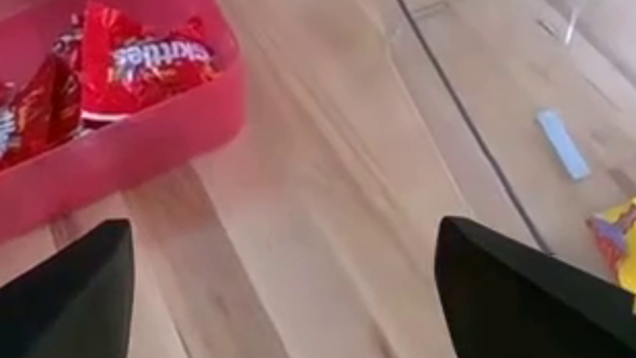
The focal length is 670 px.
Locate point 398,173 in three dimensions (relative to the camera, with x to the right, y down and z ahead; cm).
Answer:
(4.1, -0.3, 35.9)

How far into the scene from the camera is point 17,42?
0.42 m

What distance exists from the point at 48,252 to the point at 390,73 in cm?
21.7

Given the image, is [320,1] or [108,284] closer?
[108,284]

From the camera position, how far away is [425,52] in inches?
15.43

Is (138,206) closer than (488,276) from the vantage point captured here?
No

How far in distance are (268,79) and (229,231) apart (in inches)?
3.86

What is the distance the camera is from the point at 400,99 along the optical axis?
379 millimetres

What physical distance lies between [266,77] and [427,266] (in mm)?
144

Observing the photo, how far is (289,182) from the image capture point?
363 millimetres

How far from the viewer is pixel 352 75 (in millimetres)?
389

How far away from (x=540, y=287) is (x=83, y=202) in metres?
0.32

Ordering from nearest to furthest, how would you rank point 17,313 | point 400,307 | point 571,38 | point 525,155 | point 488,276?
point 17,313 → point 488,276 → point 400,307 → point 525,155 → point 571,38

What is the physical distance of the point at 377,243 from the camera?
34.3cm

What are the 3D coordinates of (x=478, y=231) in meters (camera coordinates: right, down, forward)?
(0.023, 0.008, 0.102)

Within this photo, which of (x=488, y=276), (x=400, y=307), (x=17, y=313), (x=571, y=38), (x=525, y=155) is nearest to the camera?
(x=17, y=313)

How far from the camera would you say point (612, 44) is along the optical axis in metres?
0.38

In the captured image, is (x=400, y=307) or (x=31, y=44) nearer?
(x=400, y=307)

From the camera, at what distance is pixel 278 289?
1.104 ft

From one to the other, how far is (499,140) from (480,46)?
62 mm

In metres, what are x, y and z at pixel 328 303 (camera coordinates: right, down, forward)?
(0.004, 0.060, 0.332)

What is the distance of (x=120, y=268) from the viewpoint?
0.293 ft

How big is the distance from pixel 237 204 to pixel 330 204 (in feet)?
0.16
